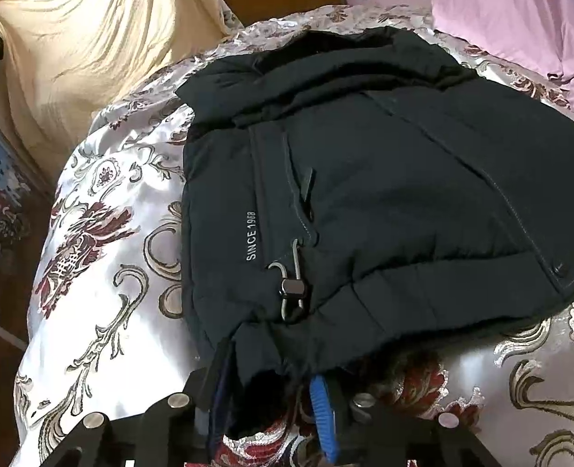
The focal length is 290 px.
Find the distance between the spot at pixel (318, 111) and the spot at pixel (185, 78).
Options: 80.8 centimeters | 57.7 centimeters | 113.1 centimeters
57.7 centimeters

How far into the scene is the spot at pixel (209, 36), counting from the camera?
Options: 124.6 centimeters | 78.2 centimeters
124.6 centimeters

the depth at the spot at pixel (318, 111)?
Options: 33.1 centimeters | 22.5 centimeters
33.1 centimeters

i need the depth for the spot at pixel (185, 78)
Options: 35.8 centimeters | 70.3 centimeters | 138.4 centimeters
70.3 centimeters

